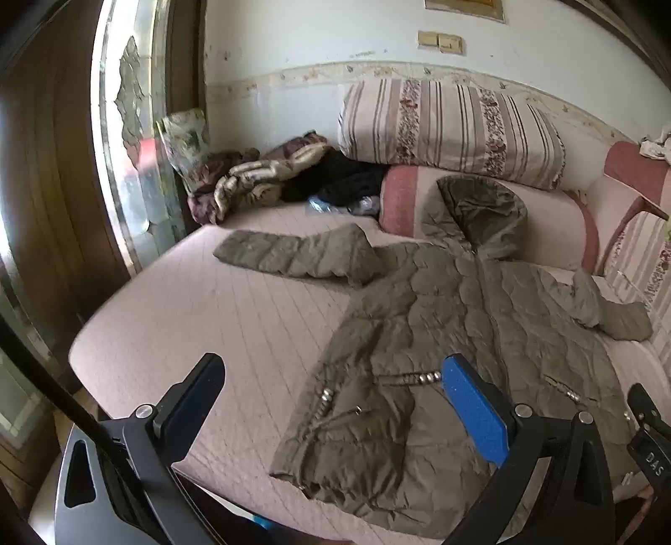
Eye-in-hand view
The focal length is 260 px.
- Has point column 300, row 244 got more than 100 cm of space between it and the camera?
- No.
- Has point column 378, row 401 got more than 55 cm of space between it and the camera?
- No.
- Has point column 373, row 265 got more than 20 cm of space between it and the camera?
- Yes.
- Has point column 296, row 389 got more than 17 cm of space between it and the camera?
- Yes.
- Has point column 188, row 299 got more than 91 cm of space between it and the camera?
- No.
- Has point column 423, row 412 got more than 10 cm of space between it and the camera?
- Yes.
